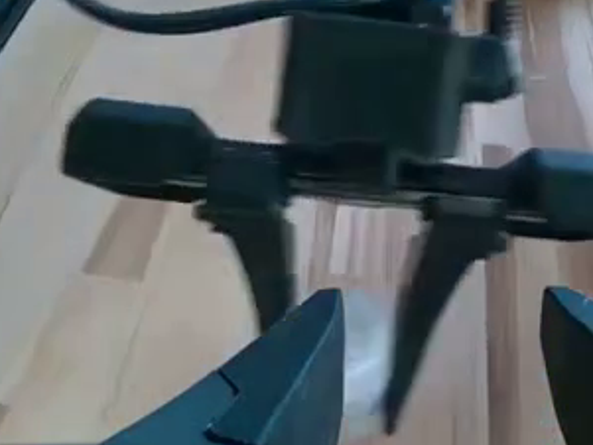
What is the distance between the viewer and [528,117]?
42.3cm

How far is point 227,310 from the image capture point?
337 mm

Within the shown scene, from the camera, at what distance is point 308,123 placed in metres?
0.175

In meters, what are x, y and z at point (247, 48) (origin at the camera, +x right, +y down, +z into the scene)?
(-0.032, -0.121, 0.449)

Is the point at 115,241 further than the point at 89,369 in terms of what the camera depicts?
Yes

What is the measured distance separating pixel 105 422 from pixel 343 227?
15.5 centimetres

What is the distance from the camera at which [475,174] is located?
19.9cm

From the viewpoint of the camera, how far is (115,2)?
47.0 cm

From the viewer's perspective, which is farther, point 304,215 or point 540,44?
point 540,44

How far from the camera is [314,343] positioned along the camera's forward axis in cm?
8.3

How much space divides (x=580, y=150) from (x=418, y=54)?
0.931ft

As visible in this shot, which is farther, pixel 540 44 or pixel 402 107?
pixel 540 44

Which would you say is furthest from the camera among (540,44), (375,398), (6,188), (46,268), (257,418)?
(540,44)

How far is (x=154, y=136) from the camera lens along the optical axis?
0.185 m

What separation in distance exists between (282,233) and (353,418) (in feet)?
0.476

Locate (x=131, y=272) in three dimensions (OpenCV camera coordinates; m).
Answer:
(-0.084, 0.026, 0.349)

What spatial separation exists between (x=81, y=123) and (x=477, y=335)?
0.230 meters

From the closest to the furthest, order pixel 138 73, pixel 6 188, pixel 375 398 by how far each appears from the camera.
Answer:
1. pixel 375 398
2. pixel 6 188
3. pixel 138 73

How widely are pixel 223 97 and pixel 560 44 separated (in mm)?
260

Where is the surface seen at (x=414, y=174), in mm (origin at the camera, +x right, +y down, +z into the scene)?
(37, -15, 196)

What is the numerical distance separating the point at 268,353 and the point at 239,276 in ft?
0.883

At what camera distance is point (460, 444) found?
0.982ft

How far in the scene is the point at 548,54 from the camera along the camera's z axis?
1.513 feet
